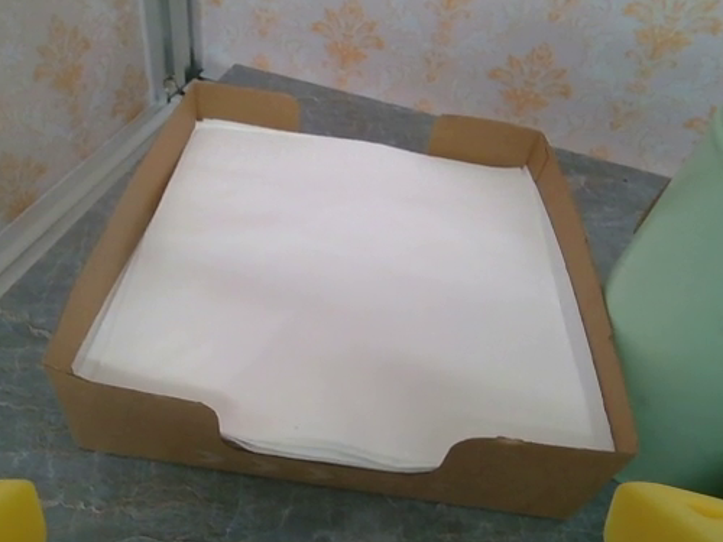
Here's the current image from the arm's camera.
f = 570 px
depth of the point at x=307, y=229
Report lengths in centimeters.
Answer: 28.1 centimeters or so.
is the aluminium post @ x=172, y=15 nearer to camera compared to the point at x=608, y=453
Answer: No
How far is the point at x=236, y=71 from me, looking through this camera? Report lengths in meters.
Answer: Estimated at 0.472 meters.
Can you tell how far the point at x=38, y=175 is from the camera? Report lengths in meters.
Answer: Looks like 0.381 meters.
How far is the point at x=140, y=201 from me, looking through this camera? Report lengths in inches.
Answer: I'd estimate 10.6 inches.
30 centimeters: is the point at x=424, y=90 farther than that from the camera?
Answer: Yes
